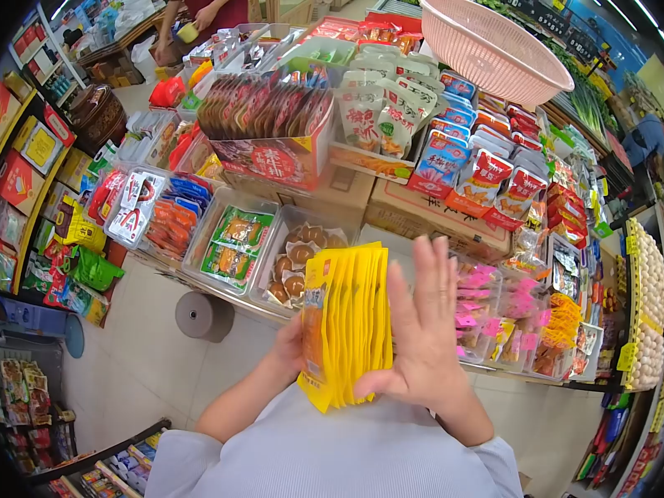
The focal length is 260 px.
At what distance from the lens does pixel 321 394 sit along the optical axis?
0.256m

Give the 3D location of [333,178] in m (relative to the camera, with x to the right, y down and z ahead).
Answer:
(0.002, -0.120, 0.422)

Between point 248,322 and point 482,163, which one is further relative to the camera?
point 248,322

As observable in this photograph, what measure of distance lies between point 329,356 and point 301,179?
26.4 cm

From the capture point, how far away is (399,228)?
0.478 meters

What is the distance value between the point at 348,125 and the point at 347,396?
1.198 ft

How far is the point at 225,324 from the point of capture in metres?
1.205

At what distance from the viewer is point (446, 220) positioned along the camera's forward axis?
16.18 inches

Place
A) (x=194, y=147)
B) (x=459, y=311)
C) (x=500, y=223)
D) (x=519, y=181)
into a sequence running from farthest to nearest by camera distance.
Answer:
1. (x=194, y=147)
2. (x=459, y=311)
3. (x=500, y=223)
4. (x=519, y=181)

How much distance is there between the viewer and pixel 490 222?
400mm

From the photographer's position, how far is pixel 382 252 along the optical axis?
10.75 inches

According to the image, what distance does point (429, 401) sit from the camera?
0.637 ft

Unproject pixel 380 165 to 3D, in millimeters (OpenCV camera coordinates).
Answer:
(76, -133, 387)

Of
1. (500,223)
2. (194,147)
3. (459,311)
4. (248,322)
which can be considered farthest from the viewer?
(248,322)

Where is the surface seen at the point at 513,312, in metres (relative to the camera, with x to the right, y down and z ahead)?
(0.393, 0.139, 0.440)

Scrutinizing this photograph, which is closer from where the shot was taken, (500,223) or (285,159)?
(285,159)

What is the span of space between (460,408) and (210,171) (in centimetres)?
65.8

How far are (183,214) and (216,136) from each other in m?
0.200

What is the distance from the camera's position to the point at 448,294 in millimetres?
222

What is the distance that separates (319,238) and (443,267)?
33.2 cm

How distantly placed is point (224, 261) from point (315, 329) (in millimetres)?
322

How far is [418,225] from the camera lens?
43.7 centimetres

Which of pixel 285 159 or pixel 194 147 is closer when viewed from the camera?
pixel 285 159
